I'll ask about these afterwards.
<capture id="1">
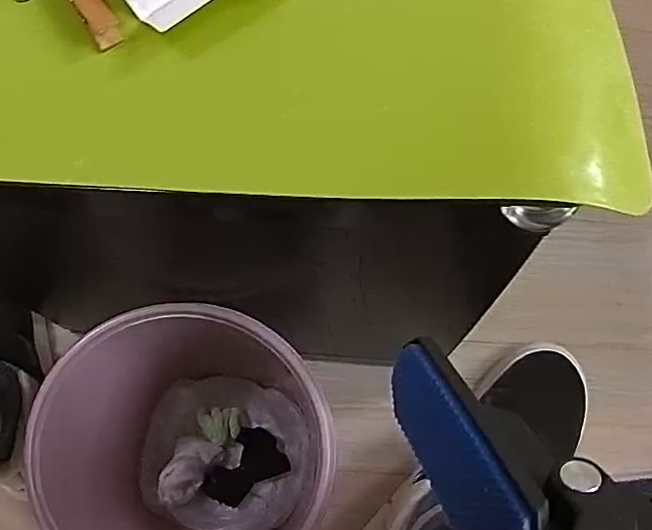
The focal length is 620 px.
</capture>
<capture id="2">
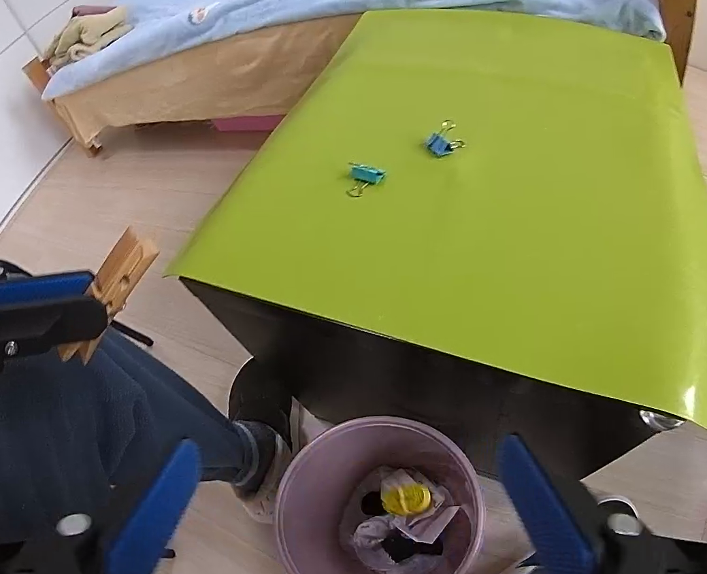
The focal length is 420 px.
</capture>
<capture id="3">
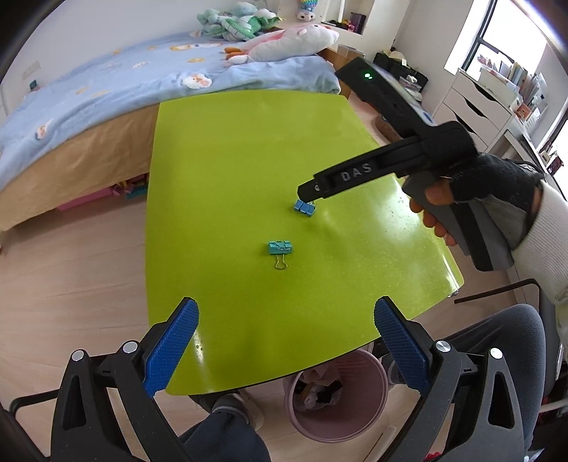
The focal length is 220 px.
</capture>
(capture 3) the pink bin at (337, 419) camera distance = 0.37 m
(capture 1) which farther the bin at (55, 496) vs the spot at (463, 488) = the bin at (55, 496)
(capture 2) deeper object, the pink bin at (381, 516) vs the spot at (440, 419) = the pink bin at (381, 516)
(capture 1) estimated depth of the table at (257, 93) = 0.26 m
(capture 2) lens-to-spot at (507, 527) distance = 0.49 m
